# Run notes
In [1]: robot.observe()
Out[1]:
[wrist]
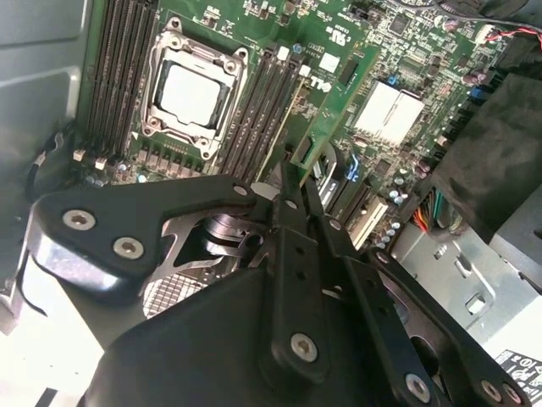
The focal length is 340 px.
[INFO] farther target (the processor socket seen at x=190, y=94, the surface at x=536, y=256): the processor socket seen at x=190, y=94
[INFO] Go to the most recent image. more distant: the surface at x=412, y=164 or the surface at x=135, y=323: the surface at x=412, y=164
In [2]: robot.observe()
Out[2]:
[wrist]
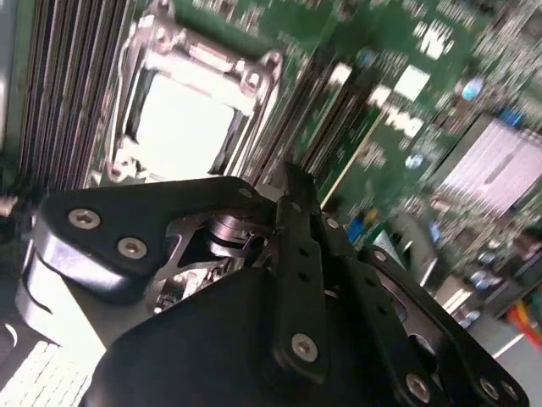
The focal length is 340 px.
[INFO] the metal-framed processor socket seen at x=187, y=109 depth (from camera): 17 centimetres
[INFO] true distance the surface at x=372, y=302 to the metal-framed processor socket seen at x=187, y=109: 13 centimetres
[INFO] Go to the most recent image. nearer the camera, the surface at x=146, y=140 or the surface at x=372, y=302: the surface at x=372, y=302
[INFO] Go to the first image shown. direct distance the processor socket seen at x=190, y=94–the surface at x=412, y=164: 21 centimetres
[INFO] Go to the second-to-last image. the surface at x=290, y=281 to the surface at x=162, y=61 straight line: 25 centimetres
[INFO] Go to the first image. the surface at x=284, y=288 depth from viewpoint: 8 centimetres
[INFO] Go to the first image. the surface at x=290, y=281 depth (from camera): 8 centimetres
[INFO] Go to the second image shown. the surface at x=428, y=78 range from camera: 17 centimetres
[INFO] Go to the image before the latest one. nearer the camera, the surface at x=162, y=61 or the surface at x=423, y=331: the surface at x=423, y=331
